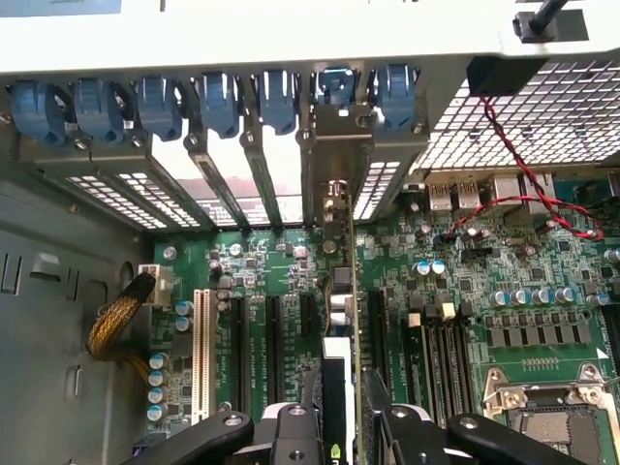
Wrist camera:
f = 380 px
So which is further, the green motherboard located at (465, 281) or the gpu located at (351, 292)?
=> The green motherboard.
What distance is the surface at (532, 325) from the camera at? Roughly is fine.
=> 23 centimeters.
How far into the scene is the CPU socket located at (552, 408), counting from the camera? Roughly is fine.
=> 22 centimeters.
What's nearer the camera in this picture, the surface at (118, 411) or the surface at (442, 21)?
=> The surface at (442, 21).
